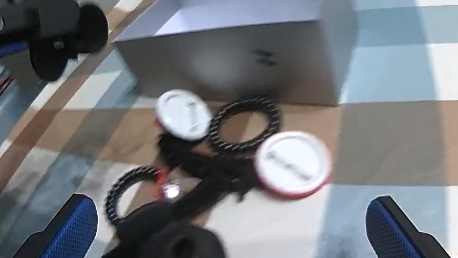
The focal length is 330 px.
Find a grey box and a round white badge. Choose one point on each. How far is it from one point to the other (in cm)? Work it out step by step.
Grey box: at (275, 33), depth ≈ 18.5 cm
Round white badge: at (293, 164), depth ≈ 17.4 cm
Difference across the image ≈ 7.5 cm
Depth difference = 18.5 - 17.4 = 1.1 cm
Straight-line distance = sqrt(difference across the image^2 + depth difference^2) = sqrt(7.5^2 + 1.1^2) = 7.6 cm
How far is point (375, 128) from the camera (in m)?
0.180
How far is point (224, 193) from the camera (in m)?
0.185
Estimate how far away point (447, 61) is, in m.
0.195
